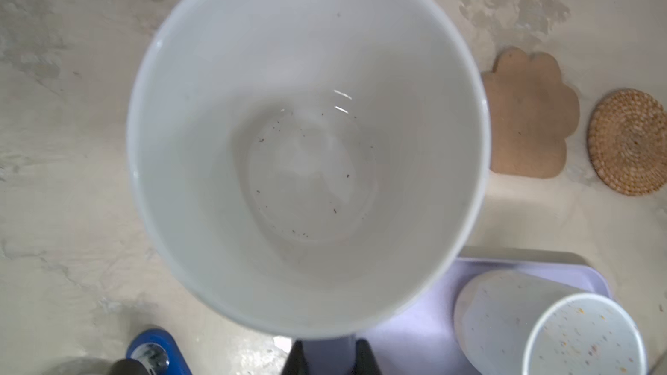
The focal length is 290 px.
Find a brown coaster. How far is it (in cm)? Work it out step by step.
Position in the image: (632, 133)
Opposite edges: (631, 89), (631, 195)
Span in pixels = 195 - 89 = 106 px
Physical span ≈ 10.7 cm
Depth = focal length × physical span / span in pixels = 290 × 10.7 / 106 = 29.3 cm
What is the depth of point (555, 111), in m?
0.292
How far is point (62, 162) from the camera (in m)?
0.239
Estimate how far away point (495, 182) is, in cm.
28.7
